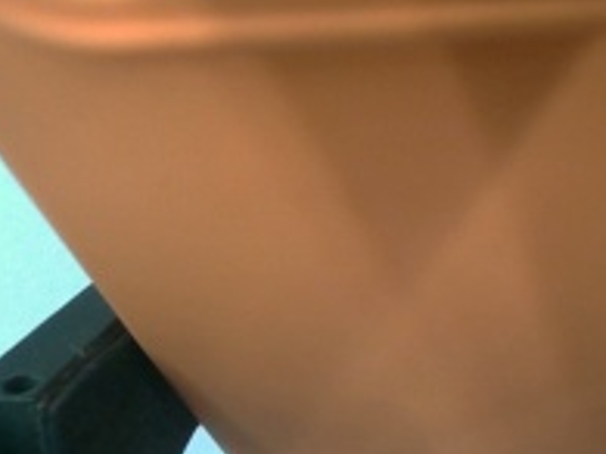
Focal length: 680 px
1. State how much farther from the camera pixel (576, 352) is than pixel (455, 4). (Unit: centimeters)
by 2.6 centimeters
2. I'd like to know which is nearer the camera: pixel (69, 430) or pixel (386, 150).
Pixel (386, 150) is in front.
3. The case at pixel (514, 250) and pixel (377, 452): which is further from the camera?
Pixel (377, 452) is deeper.
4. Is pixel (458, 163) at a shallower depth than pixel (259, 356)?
Yes
